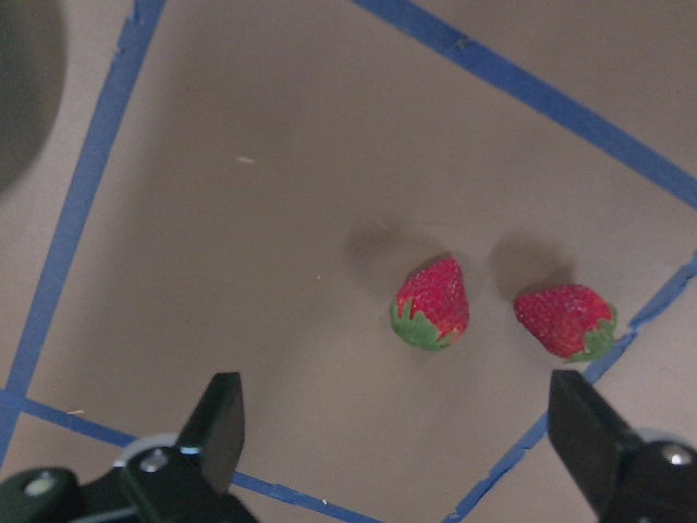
In the left-right direction, the strawberry seen at x=429, y=305 is displaced from the claw by 0.015 m to the right.
In the eye-in-hand camera, the up/down gap between the gripper's aim and the strawberry seen at x=429, y=305 is 0.014 m up.
Looking through the camera, the strawberry seen at x=429, y=305 is about 0.194 m away.
